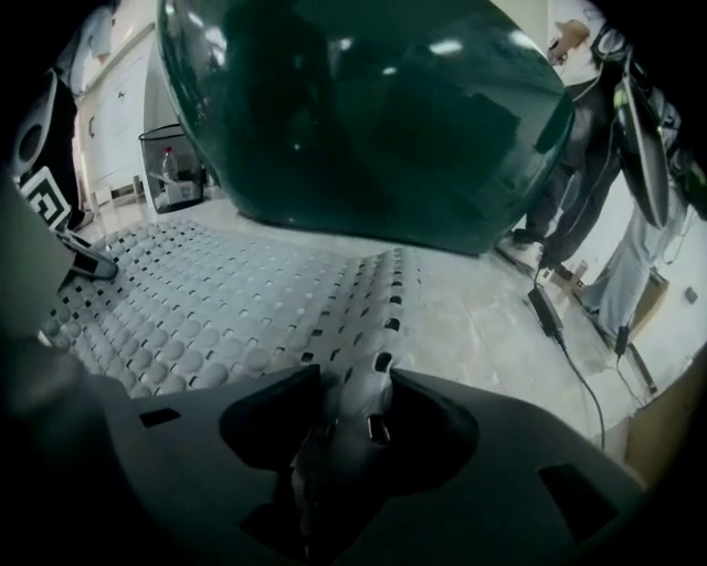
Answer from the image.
Taking depth into account, the surface at (373, 399) and the surface at (303, 173) are 0.324 m apart.
The surface at (372, 202) lies at roughly 0.300 m from the camera.
The surface at (229, 232) appears at a camera distance of 0.289 m.
Along the camera's viewing axis, the surface at (365, 130) is 0.194 m out.
The estimated depth of the surface at (337, 238) from the camera is 0.355 m.
Of the pair the surface at (349, 208) and the surface at (303, 173), the one farther out is the surface at (349, 208).
Along the camera's viewing axis, the surface at (373, 399) is 0.075 m out.
